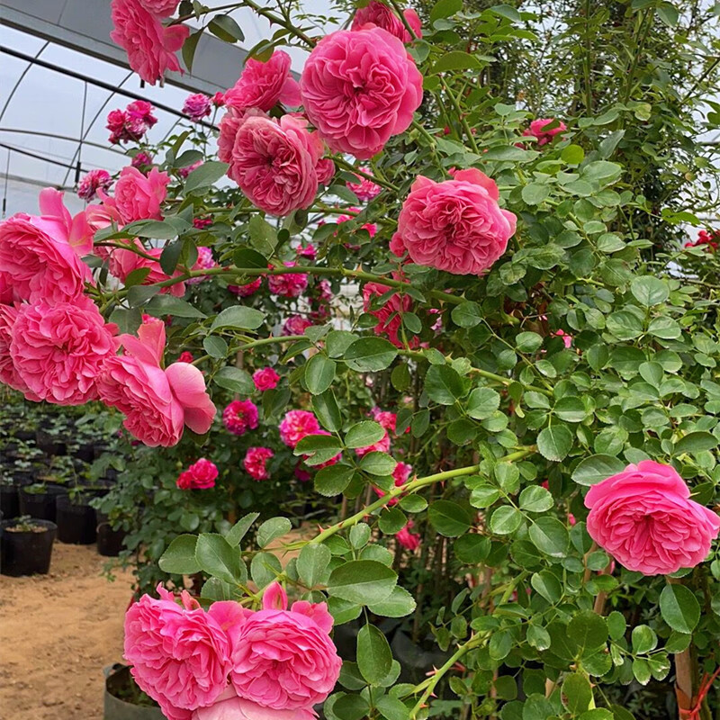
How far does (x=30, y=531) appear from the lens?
14.0 ft

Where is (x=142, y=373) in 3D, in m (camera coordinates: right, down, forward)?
(-0.18, 0.01, 0.66)

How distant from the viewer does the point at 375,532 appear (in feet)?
10.1

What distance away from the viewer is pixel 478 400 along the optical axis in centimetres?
76

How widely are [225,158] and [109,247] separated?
0.16m

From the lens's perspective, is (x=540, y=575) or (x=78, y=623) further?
(x=78, y=623)

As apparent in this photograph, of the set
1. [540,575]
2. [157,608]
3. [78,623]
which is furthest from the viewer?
[78,623]

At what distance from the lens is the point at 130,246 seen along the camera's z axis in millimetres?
777

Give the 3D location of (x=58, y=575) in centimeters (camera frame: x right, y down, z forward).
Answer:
(-163, 117, 430)

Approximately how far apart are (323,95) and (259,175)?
11 centimetres

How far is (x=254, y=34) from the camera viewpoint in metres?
6.13

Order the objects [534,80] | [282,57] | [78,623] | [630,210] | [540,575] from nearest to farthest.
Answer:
[540,575] < [282,57] < [630,210] < [534,80] < [78,623]

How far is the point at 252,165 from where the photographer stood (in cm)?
78

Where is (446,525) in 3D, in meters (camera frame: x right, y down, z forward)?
(0.08, 0.15, 0.72)

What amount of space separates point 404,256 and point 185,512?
167cm

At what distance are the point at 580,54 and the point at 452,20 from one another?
45 cm

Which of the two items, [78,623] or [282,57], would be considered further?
[78,623]

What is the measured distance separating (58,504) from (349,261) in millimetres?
3370

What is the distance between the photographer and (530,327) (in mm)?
1027

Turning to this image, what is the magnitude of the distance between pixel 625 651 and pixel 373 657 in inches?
10.2

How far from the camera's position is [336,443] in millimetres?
699

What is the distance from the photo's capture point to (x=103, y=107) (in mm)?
8938

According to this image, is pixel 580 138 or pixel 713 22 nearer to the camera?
pixel 580 138
